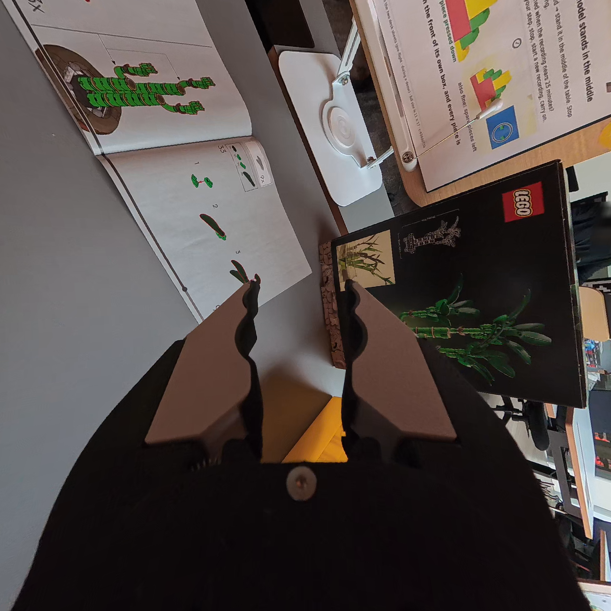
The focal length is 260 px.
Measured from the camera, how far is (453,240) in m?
0.25

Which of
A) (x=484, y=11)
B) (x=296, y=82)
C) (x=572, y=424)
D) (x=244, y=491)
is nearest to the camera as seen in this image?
(x=244, y=491)

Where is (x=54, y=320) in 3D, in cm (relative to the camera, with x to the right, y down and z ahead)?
(-19.9, 1.2, 20.3)

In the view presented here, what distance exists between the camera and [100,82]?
22.7 centimetres

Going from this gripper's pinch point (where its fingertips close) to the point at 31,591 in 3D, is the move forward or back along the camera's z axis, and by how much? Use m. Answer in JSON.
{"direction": "back", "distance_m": 0.112}

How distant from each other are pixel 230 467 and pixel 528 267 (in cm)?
26.2

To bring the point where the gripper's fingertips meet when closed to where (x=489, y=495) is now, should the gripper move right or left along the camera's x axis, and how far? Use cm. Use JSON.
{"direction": "right", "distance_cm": 3.9}

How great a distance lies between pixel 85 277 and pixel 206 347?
0.20 meters

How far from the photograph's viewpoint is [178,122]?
26.4 cm

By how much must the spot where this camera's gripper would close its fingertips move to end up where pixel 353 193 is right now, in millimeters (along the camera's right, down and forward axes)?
(84, -181, 289)

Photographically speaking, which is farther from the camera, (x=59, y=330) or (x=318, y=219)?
(x=318, y=219)

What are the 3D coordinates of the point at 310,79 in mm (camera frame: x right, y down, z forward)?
(8, -346, 392)

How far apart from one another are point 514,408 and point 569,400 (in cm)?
323.9

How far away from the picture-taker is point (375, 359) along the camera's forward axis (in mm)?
84

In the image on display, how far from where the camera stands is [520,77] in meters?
0.24

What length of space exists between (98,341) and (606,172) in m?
4.73

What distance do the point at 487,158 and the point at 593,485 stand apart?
327.2 cm

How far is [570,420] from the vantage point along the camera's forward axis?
1612mm

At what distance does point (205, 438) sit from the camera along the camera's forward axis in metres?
0.06

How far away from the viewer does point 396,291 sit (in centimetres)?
30.1

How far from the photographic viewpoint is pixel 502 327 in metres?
0.23

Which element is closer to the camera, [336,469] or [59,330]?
[336,469]

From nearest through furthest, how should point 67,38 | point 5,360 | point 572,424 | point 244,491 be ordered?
point 244,491 < point 5,360 < point 67,38 < point 572,424

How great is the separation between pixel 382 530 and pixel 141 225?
28.5 cm

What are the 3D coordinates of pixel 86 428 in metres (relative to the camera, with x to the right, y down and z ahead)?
(-0.181, 0.102, 0.212)

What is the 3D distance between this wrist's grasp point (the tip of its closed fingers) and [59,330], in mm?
204
